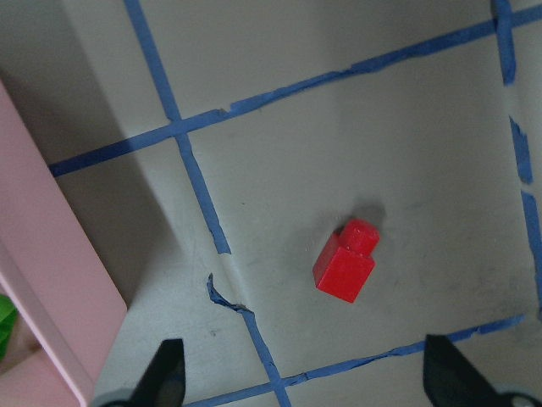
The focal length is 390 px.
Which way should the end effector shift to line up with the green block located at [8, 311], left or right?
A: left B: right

A: left

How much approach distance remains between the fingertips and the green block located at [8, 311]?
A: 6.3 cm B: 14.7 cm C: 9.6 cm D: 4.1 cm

B: 14.7 cm

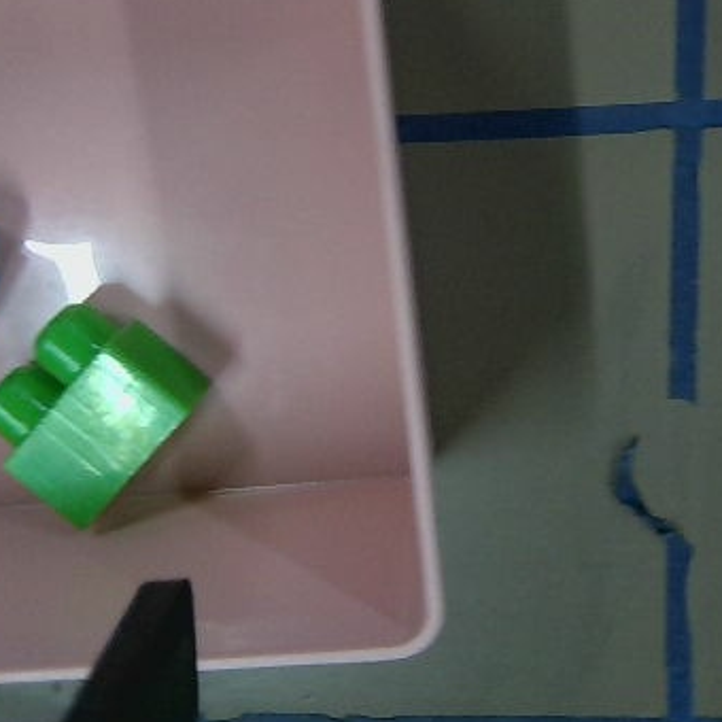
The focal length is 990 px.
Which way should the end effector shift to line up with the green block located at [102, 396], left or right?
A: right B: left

B: left

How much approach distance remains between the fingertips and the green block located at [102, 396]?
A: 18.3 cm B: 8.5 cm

A: 18.3 cm

